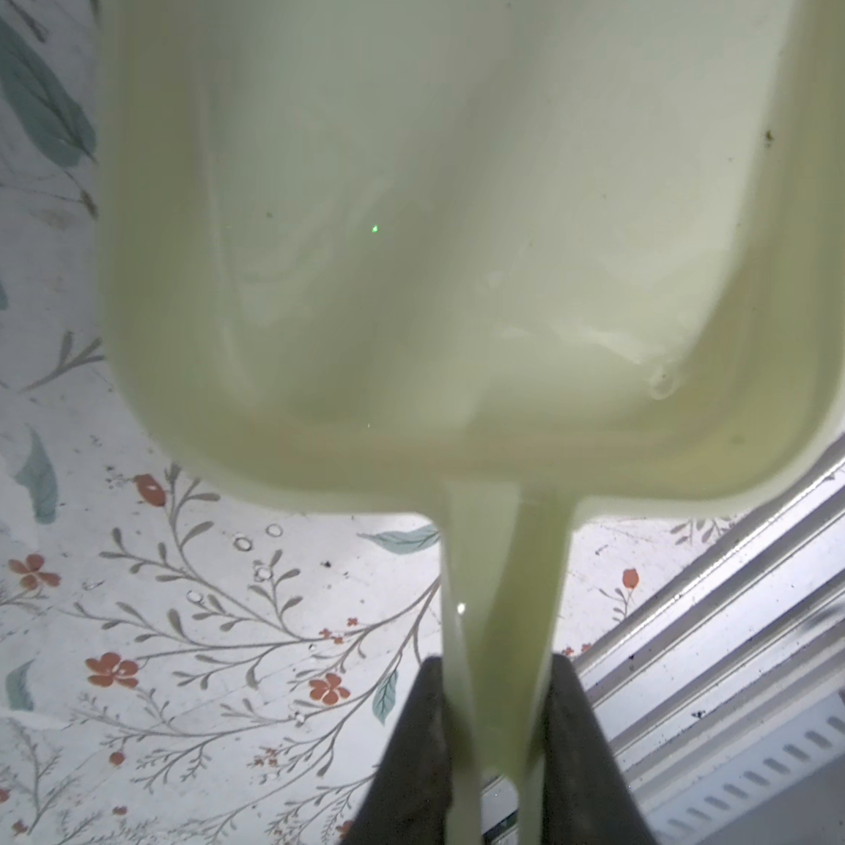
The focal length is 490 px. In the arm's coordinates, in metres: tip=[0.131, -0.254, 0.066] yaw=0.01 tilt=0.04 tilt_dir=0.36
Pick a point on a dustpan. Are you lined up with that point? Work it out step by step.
Dustpan: at (480, 231)
Spot straight below the gripper: (482, 480)
Gap right in the picture ≈ 0.000 m
Gap up in the picture ≈ 0.072 m
Picture right, in the arm's axes = (cos(yaw), sin(yaw)) = (cos(0.01), sin(0.01)) = (1.000, 0.010)
Picture up, in the arm's axes = (-sin(yaw), cos(yaw)) = (-0.010, 1.000)
Move = gap right * picture right + gap up * picture up = 0.000 * (1.000, 0.010) + 0.072 * (-0.010, 1.000) = (-0.001, 0.072) m
Goal = tip + move = (0.131, -0.254) + (-0.001, 0.072) = (0.130, -0.182) m
Distance to move = sqrt((-0.001)^2 + 0.072^2) = 0.072 m
Lined up (within 0.02 m)? 0.072 >= 0.02, so no
